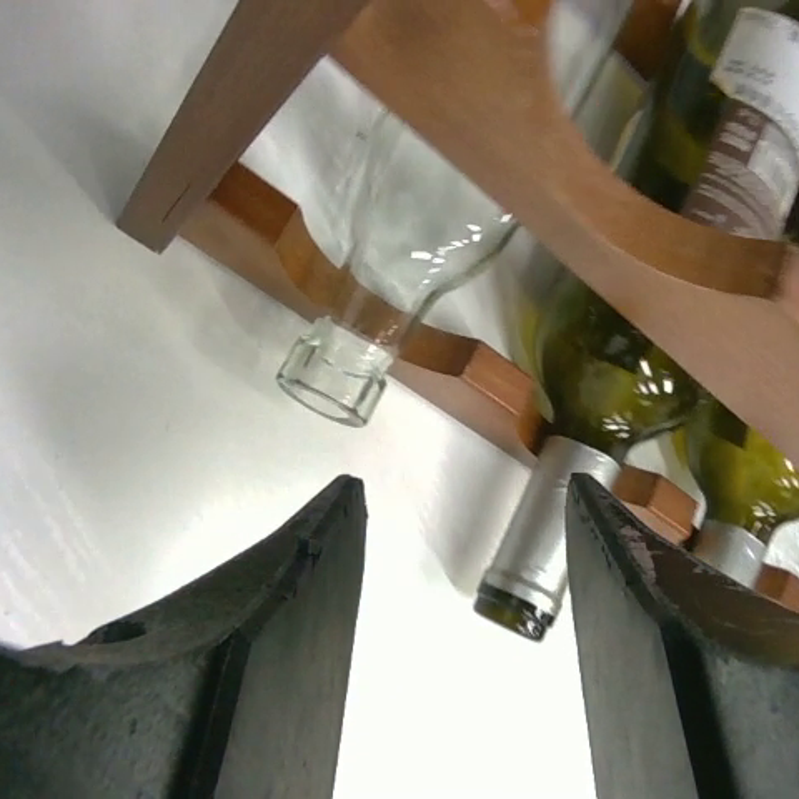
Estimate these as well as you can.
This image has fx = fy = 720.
To place the bottle seen at (744, 90) at the wine rack seen at (729, 298), would a person move it down or up in the picture?
Answer: Down.
camera fixed. does the wine rack seen at (729, 298) move left or right to get centred horizontally?
Answer: Left.
keeping the gripper still, which horizontal direction in the frame should the bottle seen at (744, 90) go to line up with it?
Answer: Left.
Depth relative to the camera, the bottle seen at (744, 90) vs the wine rack seen at (729, 298): closer or farther?
Answer: Farther.
